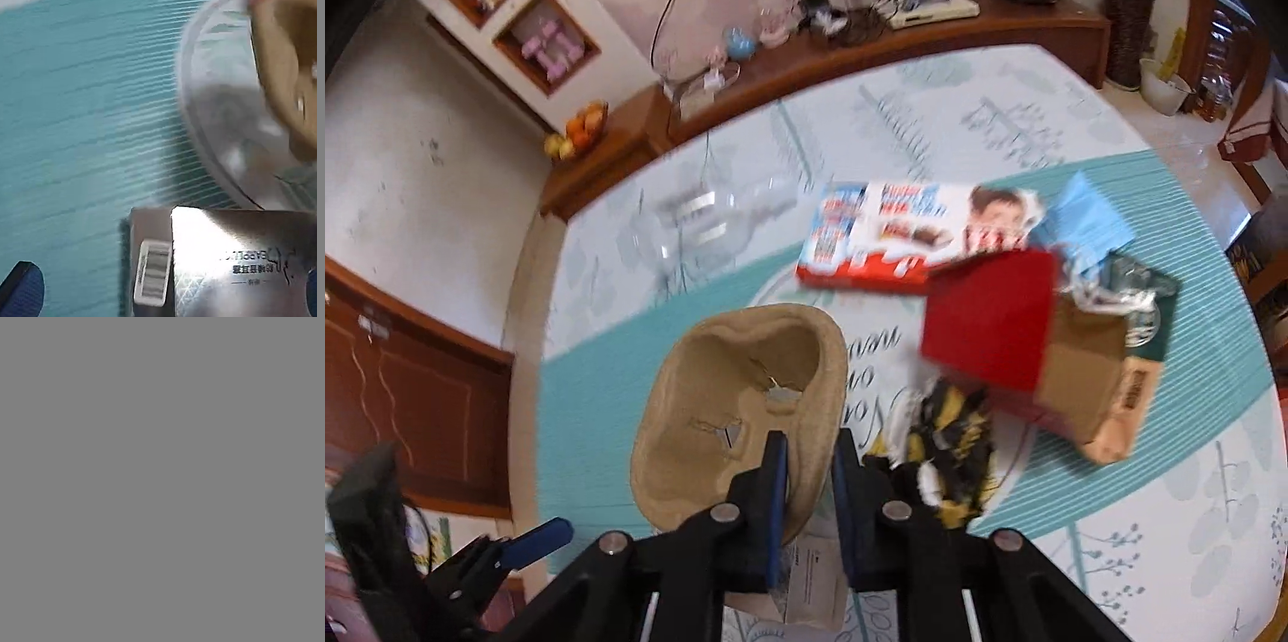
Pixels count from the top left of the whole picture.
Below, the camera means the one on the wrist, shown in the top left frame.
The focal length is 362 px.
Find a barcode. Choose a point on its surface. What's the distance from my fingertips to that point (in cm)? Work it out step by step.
Where the fingertips would meet: at (169, 264), depth ≈ 13.1 cm
Barcode: at (154, 273), depth ≈ 16.3 cm
Ahead = object depth - fingertip depth = 16.3 - 13.1 = 3.2 cm
Right of the fingertips ≈ -0.7 cm
Down from the fingertips ≈ 1.3 cm
Total distance = √(ahead² + right² + down²) = √(3.2² + (-0.7)² + 1.3²) = 3.5 cm
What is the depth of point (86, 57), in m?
0.196
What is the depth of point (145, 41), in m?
0.207
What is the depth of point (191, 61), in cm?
20.9
